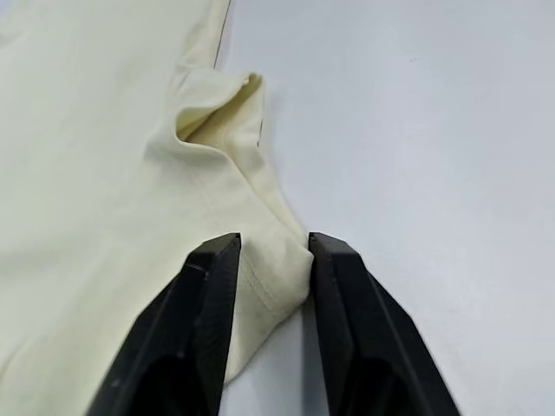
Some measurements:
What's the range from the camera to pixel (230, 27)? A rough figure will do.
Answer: About 7 inches
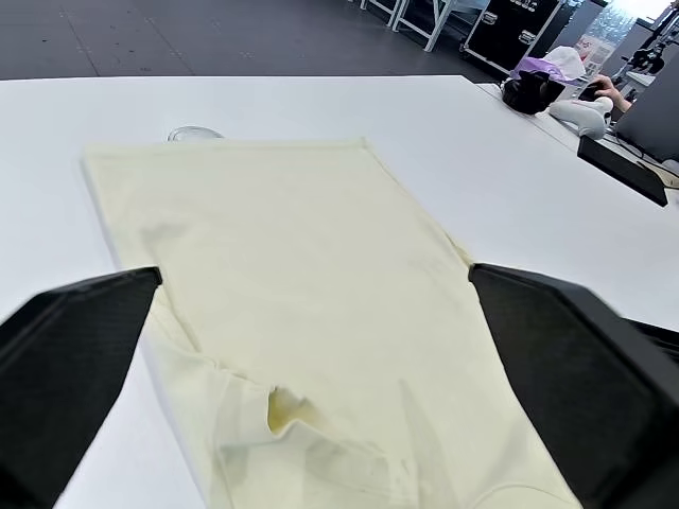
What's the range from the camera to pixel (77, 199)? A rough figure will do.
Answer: About 10 inches
